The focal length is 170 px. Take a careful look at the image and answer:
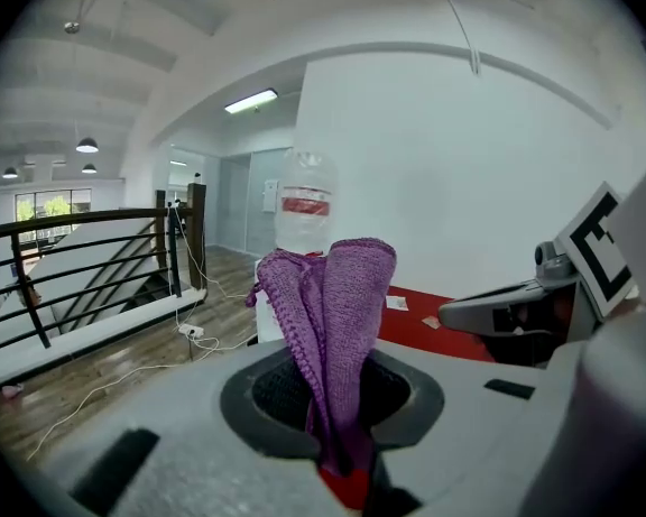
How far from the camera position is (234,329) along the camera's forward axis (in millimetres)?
1468

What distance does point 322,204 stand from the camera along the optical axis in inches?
25.94

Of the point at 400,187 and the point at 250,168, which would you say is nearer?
the point at 400,187

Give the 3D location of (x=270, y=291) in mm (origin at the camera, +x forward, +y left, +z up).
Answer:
(76, 24, -15)

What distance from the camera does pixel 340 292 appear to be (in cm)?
8.1

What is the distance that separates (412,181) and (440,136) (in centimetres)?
28.1

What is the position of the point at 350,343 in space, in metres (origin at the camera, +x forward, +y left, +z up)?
(0.073, -0.013, -0.040)

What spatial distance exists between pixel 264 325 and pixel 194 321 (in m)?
1.21

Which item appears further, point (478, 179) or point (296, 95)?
point (296, 95)

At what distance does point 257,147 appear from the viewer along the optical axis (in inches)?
119.41

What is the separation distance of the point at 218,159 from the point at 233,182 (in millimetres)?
841

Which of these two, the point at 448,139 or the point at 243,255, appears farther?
the point at 243,255

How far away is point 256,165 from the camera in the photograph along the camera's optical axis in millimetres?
3269

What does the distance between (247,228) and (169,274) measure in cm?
234.9

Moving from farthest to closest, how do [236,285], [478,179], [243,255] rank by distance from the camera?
[243,255] > [236,285] > [478,179]

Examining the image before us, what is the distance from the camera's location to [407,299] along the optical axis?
0.69 meters

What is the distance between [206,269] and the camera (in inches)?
103.85

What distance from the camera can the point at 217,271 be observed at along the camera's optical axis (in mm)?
2622

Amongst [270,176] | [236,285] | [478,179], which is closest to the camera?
[478,179]

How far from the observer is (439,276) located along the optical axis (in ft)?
2.39

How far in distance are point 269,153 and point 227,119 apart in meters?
1.61

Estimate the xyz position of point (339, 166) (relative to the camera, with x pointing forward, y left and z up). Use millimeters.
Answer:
(820, -85, 486)

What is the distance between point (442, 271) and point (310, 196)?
706 millimetres
